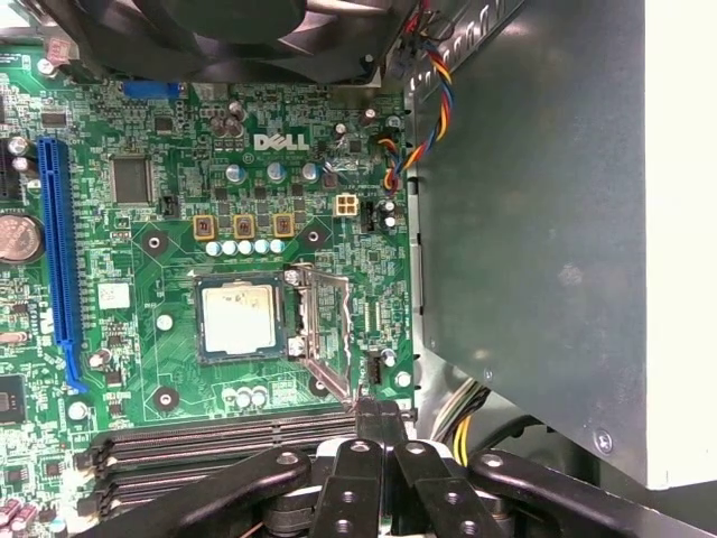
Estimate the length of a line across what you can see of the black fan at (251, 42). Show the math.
True size ≈ 9.3 cm
Opposite edges: (76, 42), (392, 42)
Size in pixels = 392 - 76 = 316 px
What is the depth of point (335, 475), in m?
0.099
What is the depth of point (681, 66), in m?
0.092
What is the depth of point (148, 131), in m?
0.206
